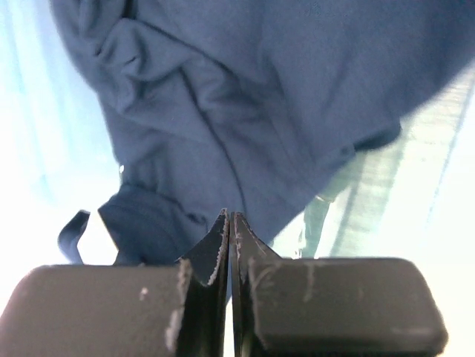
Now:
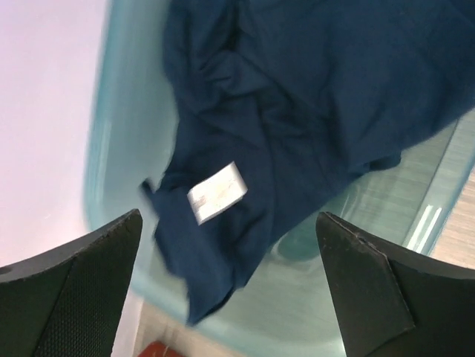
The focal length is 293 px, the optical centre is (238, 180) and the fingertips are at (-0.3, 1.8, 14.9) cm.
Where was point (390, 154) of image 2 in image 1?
[378, 128]
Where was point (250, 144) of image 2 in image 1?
[194, 141]
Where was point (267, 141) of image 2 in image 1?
[213, 133]
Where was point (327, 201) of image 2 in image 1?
[310, 201]
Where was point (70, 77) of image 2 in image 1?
out of view
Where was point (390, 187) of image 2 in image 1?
[393, 169]
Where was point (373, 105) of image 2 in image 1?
[334, 59]
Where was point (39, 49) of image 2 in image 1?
out of view
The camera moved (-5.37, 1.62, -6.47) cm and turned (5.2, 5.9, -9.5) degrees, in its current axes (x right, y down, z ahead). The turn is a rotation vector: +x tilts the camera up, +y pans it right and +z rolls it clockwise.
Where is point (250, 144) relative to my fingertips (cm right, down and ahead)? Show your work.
Same point in image 1: (194, 141)
Lens distortion: small
Without the rotation = (194, 141) rotated by (-5.2, -5.9, 9.5) degrees = (168, 158)
Disparity in x = 168 - 250 = -82 px
Pixels from centre = 168 - 238 = -70 px
Depth = (focal length * move right - pixels from centre * move ahead) / disparity = (293 * (-5.37) - (-70) * (-6.47)) / (-82) = (-1573.41 - 452.9) / (-82) = -2026.31 / (-82) = 24.7 cm
Right of the camera = (x - centre x) * depth / focal length = (250 - 238) * 24.7 / 293 = 1.0 cm
Down from the camera = (y - centre y) * depth / focal length = (144 - 180) * 24.7 / 293 = -3.0 cm
From the fingertips = (right, down, depth) - fingertips = (1.0, -3.0, 24.7) - (-0.3, 1.8, 14.9) = (1.3, -4.8, 9.8) cm
Between the fingers? no
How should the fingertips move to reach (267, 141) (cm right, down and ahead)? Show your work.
Same point in image 1: (213, 133)
Lens distortion: small
Without the rotation = (213, 133) rotated by (-5.2, -5.9, 9.5) degrees = (189, 153)
Disparity in x = 189 - 267 = -78 px
Pixels from centre = 189 - 238 = -49 px
Depth = (focal length * move right - pixels from centre * move ahead) / disparity = (293 * (-5.37) - (-49) * (-6.47)) / (-78) = (-1573.41 - 317.03) / (-78) = -1890.44 / (-78) = 24.2 cm
Right of the camera = (x - centre x) * depth / focal length = (267 - 238) * 24.2 / 293 = 2.4 cm
Down from the camera = (y - centre y) * depth / focal length = (141 - 180) * 24.2 / 293 = -3.2 cm
From the fingertips = (right, down, depth) - fingertips = (2.4, -3.2, 24.2) - (-0.3, 1.8, 14.9) = (2.7, -5.0, 9.3) cm
Between the fingers? no
